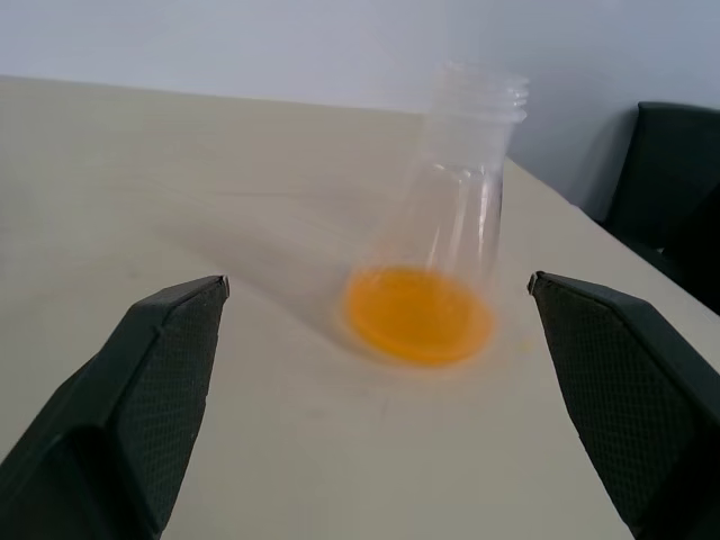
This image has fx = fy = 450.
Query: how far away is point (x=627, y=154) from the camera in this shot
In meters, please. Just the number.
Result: 0.922
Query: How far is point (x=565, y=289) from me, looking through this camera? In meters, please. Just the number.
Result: 0.087
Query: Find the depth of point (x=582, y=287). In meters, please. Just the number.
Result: 0.085
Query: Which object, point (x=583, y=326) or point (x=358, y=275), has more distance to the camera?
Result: point (x=358, y=275)
